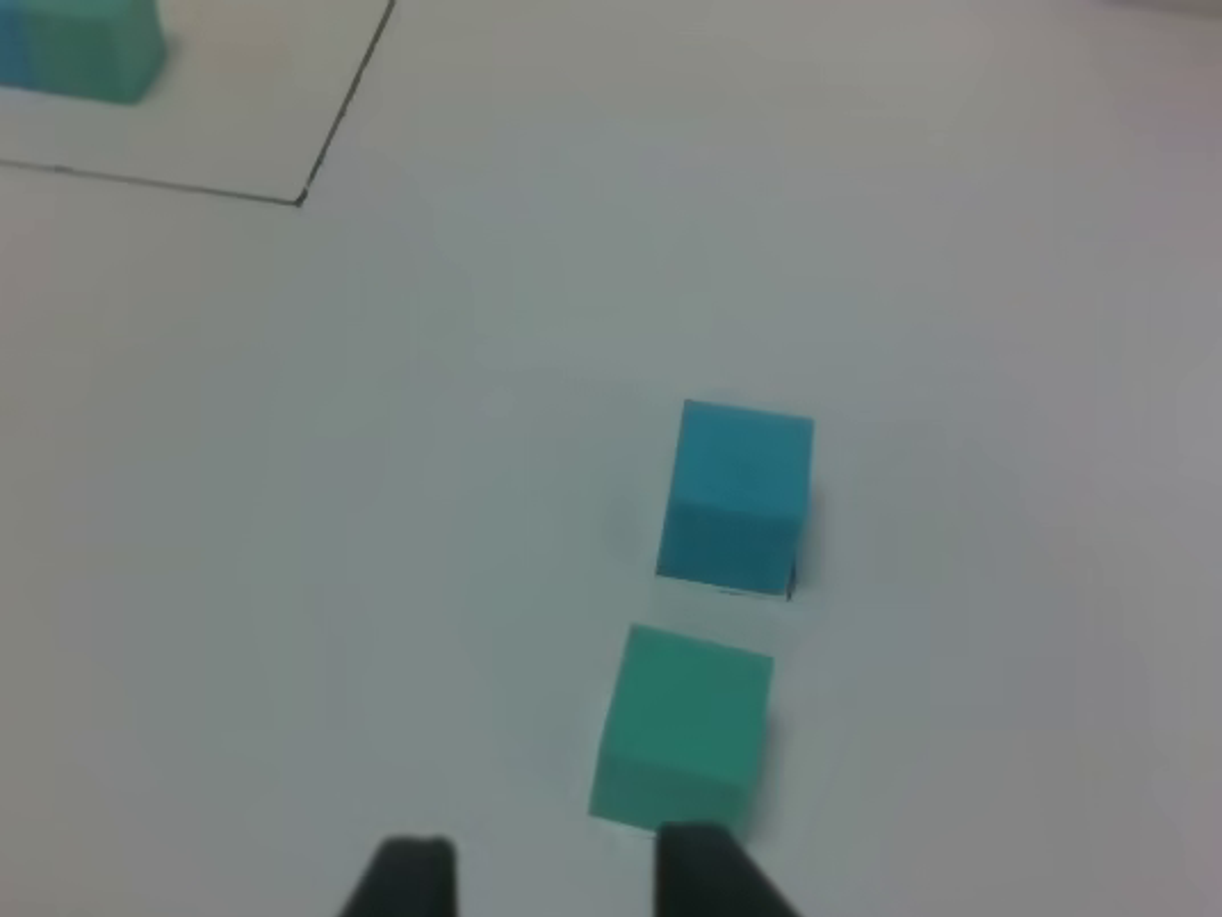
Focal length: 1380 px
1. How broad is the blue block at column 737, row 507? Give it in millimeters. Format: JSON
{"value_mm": 38}
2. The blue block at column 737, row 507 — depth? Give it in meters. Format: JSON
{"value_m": 0.388}
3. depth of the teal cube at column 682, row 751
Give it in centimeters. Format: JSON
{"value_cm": 34.4}
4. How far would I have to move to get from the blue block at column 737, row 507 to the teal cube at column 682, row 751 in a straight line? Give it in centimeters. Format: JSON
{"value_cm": 7.9}
